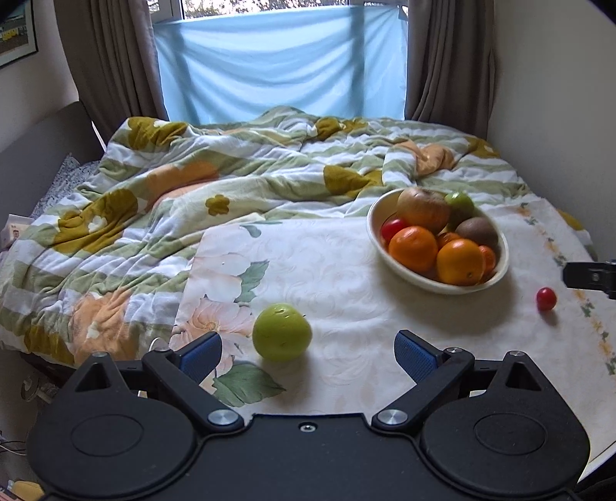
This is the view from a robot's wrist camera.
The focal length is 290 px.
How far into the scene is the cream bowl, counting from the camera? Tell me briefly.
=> About 11.5 inches from the camera.
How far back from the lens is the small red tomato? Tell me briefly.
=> 10.4 inches, roughly.
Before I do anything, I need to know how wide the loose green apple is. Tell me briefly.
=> Around 2.1 inches, I'd say.
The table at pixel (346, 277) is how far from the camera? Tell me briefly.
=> 13.1 inches or so.
